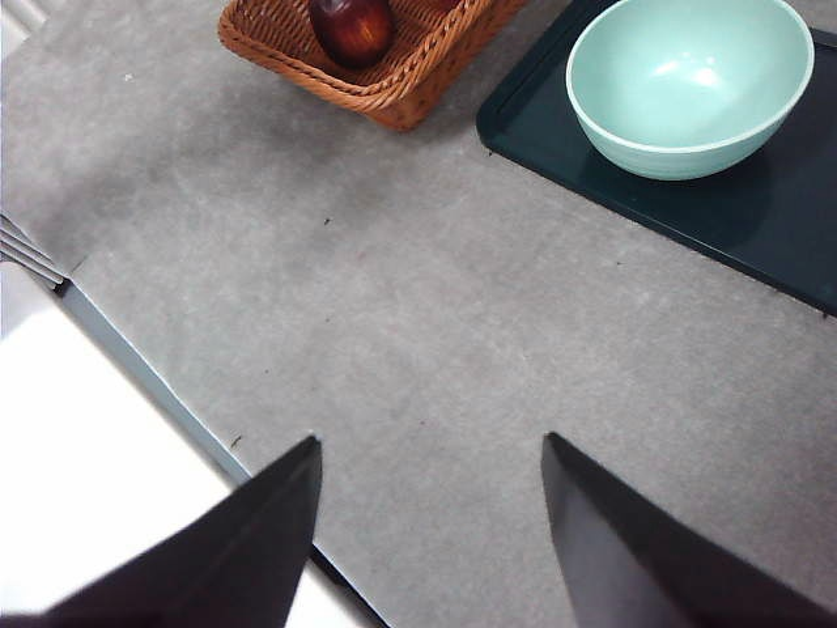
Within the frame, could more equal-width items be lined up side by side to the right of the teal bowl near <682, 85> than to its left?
No.
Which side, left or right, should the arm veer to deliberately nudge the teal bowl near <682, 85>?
Right.
